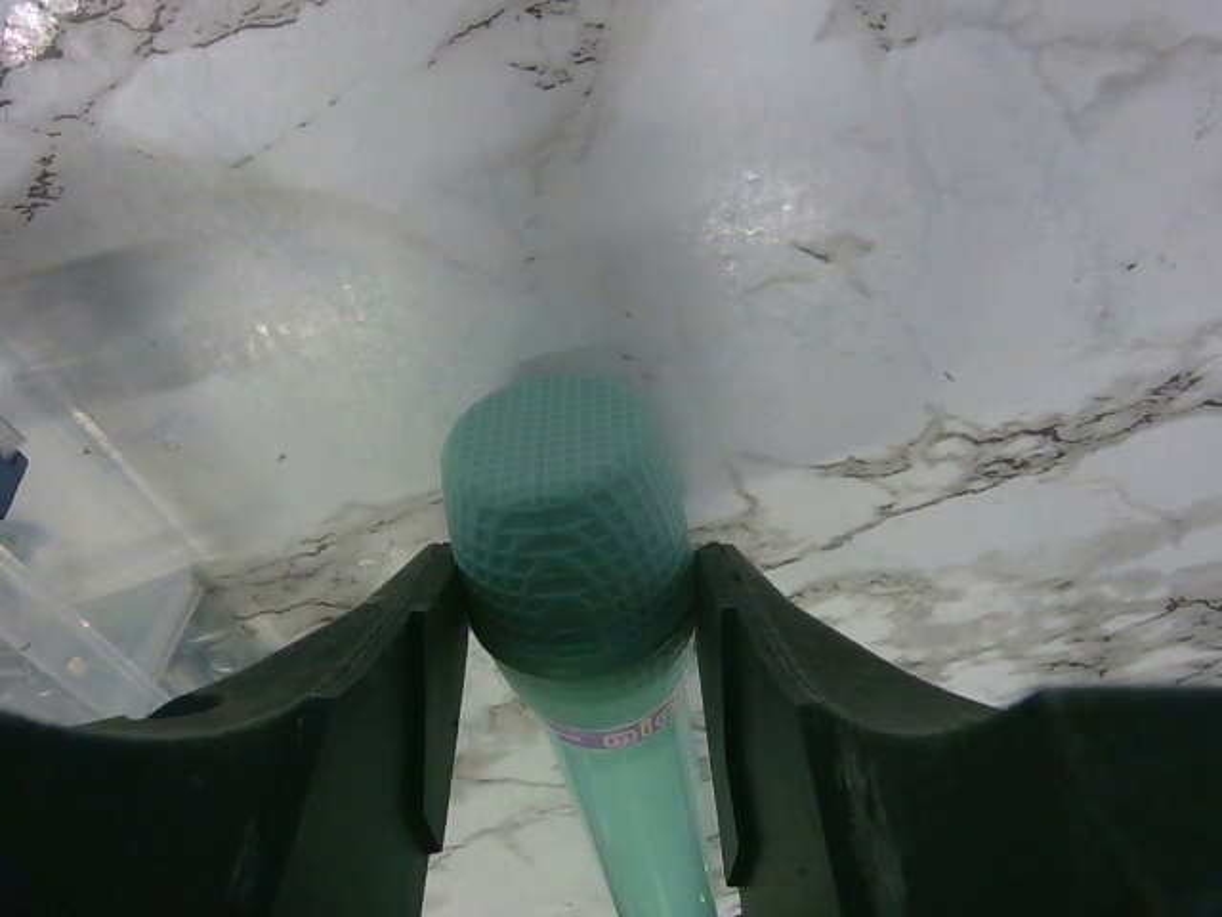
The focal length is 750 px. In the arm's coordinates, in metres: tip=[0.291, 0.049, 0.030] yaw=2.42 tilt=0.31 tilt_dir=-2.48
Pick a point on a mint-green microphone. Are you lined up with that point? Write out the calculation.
Mint-green microphone: at (558, 472)
Going straight down, the gripper lands at: (585, 561)
Error right in the image ≈ -0.004 m
Error up in the image ≈ 0.031 m
Image right, in the arm's axes = (cos(yaw), sin(yaw)) = (cos(2.42), sin(2.42)) = (-0.751, 0.661)
Image up, in the arm's axes = (-sin(yaw), cos(yaw)) = (-0.661, -0.751)
Move = error right * image right + error up * image up = -0.004 * (-0.751, 0.661) + 0.031 * (-0.661, -0.751) = (-0.017, -0.026) m
New position = tip + move = (0.291, 0.049) + (-0.017, -0.026) = (0.274, 0.023) m
Distance to move = sqrt((-0.017)^2 + (-0.026)^2) = 0.031 m
Lined up (within 0.02 m)? 0.031 >= 0.02, so no
